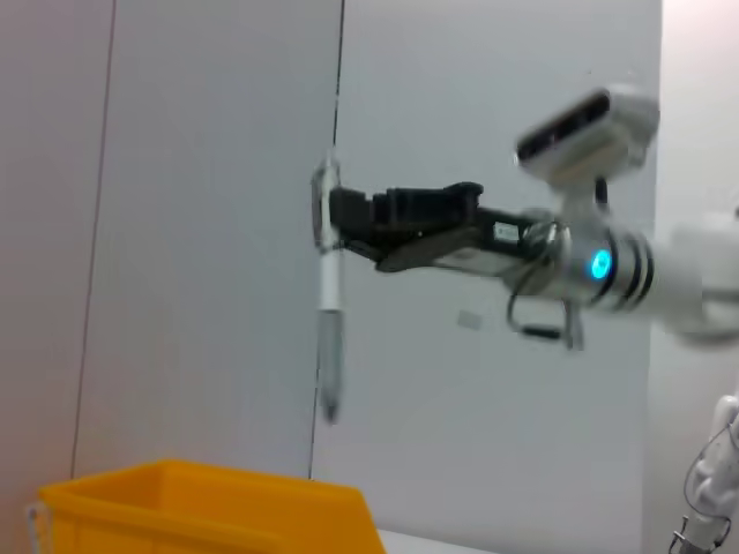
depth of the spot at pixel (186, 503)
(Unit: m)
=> 0.594
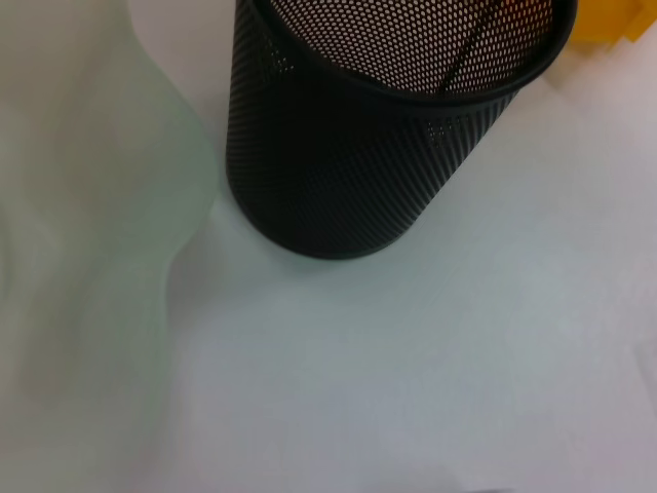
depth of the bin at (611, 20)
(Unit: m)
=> 0.245
